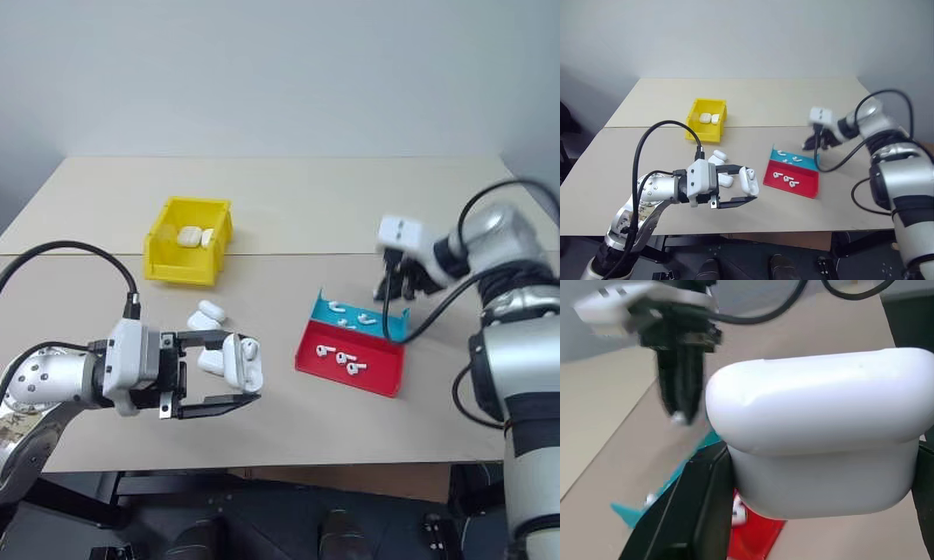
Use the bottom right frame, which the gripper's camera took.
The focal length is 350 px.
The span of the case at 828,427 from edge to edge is 4.5 cm.
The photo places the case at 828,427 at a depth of 7.3 cm.
